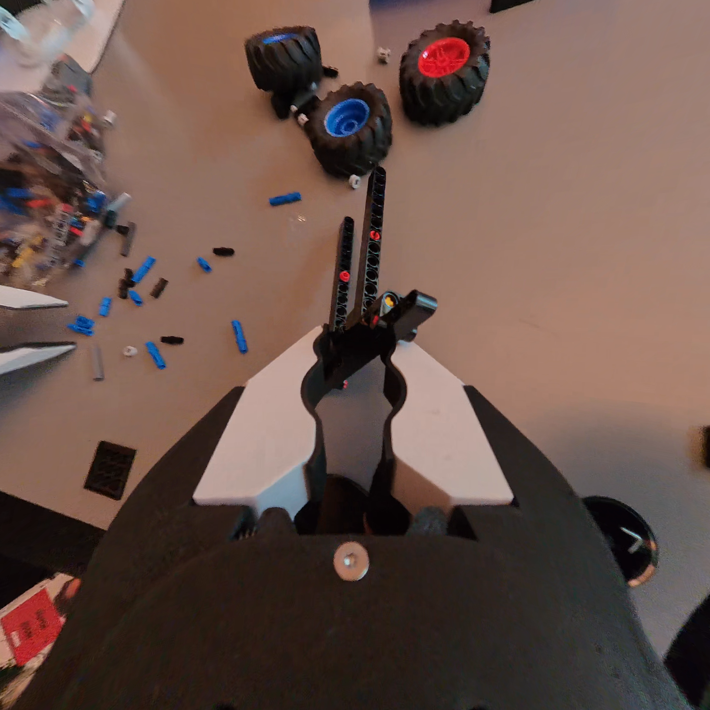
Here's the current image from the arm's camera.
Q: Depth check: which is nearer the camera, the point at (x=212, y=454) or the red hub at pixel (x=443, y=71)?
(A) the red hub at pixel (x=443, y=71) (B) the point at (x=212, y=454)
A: (B)
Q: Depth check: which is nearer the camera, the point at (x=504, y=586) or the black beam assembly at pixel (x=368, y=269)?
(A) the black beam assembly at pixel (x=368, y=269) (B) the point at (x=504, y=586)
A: (B)
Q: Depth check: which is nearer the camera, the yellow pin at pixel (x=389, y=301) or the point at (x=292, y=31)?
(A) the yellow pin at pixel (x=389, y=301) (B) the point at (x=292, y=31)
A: (A)
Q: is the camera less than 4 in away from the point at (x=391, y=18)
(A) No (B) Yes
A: (A)
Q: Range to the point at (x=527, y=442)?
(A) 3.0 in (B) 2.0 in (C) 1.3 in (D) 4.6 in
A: (A)
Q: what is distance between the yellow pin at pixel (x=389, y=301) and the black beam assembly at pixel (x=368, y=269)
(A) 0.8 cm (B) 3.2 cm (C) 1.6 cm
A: (B)
